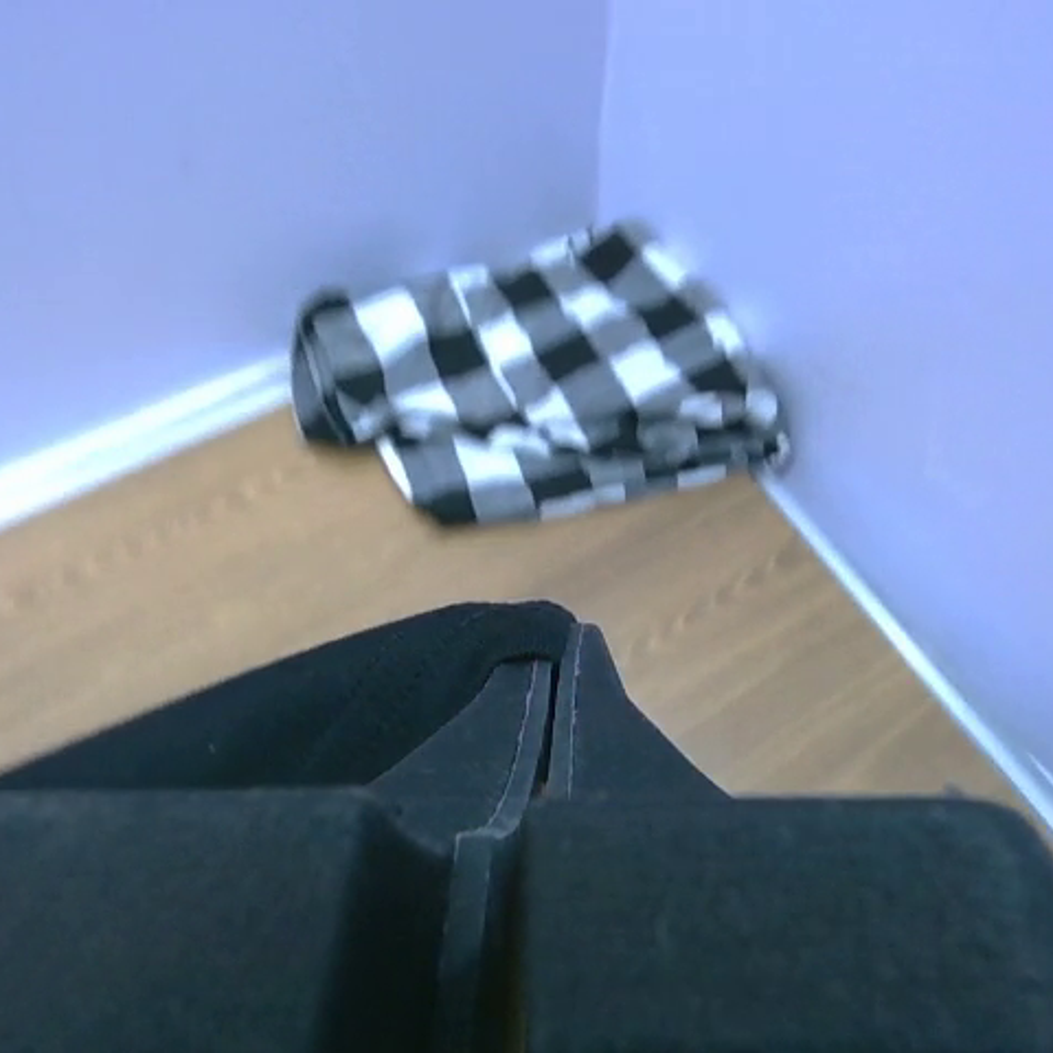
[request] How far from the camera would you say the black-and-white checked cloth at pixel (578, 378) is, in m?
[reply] 0.603 meters
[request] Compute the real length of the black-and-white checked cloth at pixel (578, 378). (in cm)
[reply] 31.5 centimeters
